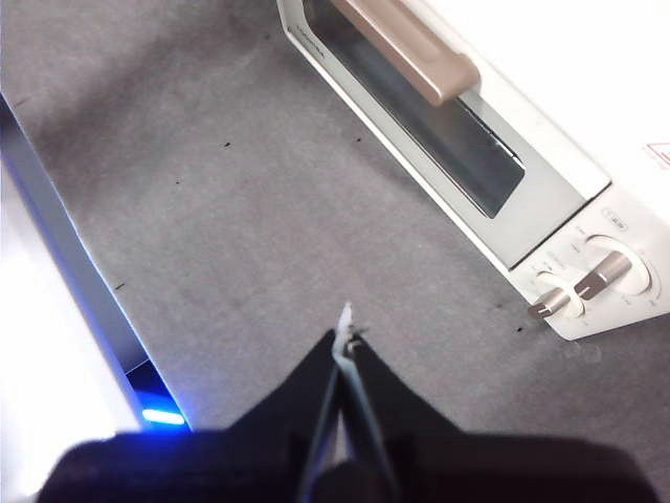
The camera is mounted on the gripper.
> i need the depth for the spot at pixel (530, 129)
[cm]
approx. 22.3 centimeters
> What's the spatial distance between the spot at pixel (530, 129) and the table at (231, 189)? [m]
approx. 0.275 meters
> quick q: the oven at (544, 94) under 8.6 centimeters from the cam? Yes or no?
no
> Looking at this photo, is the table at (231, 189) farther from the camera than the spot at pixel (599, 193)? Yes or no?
yes
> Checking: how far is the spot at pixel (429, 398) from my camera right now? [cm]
approx. 36.8 centimeters
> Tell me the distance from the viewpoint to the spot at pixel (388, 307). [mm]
approx. 390 millimeters
